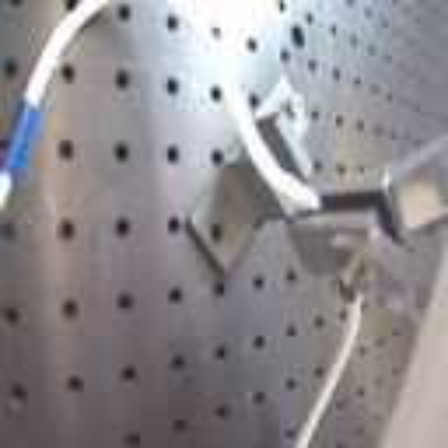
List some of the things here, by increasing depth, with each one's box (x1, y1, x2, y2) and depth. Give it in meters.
- white cable: [24, 0, 112, 108], 0.129 m
- gray metal bracket: [189, 77, 312, 273], 0.184 m

